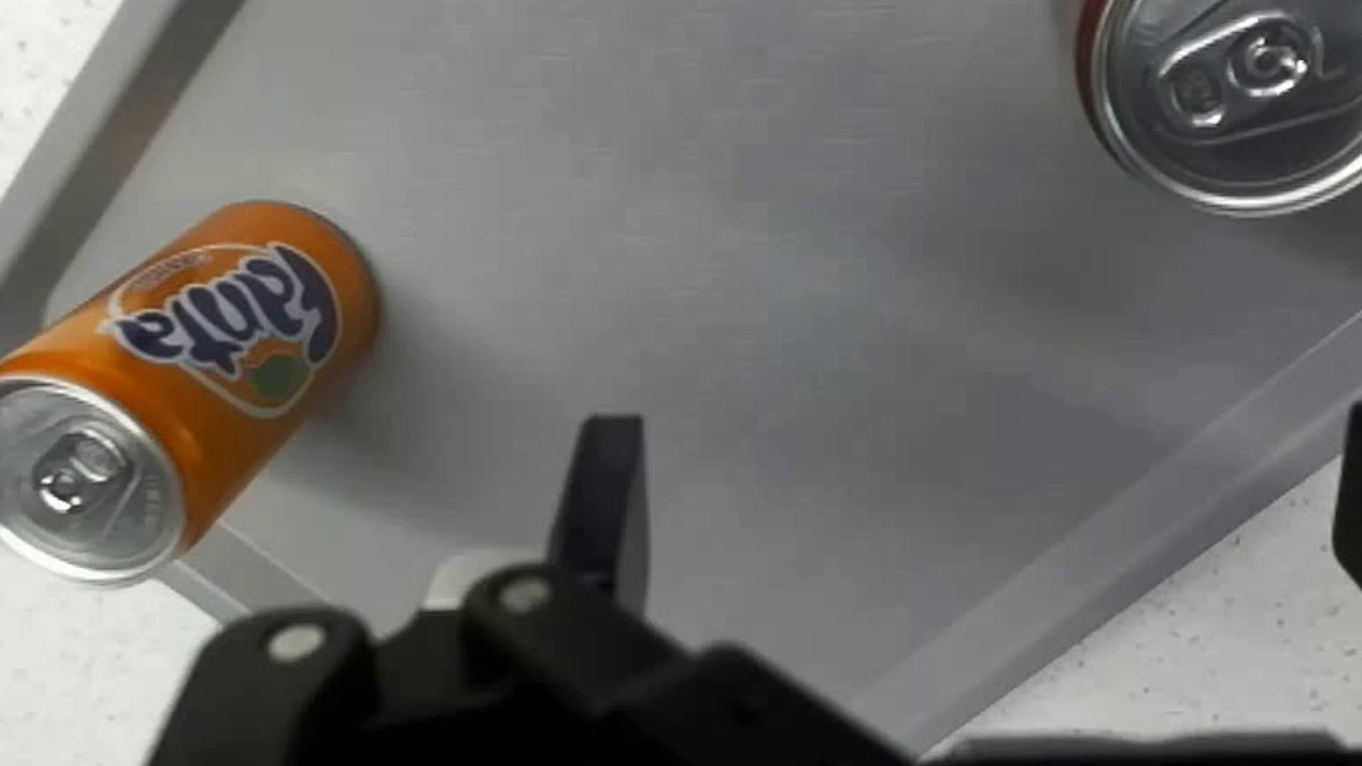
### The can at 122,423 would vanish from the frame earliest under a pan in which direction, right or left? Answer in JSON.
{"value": "right"}

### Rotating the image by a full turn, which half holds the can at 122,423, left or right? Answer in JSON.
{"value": "left"}

